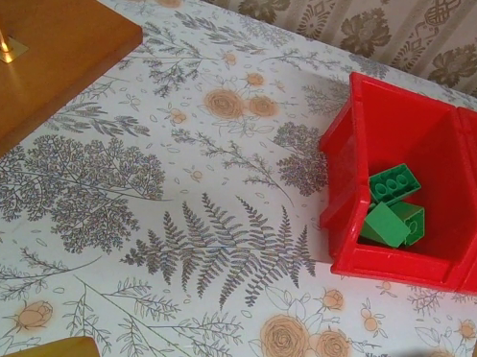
Operator: Would the green lego at column 383, row 226 have to move rightward in the picture to reach its centre?
Robot: no
Operator: Would pulling the red tray at column 389, row 126 to the right bring it closer to the centre of the photo?
Robot: no
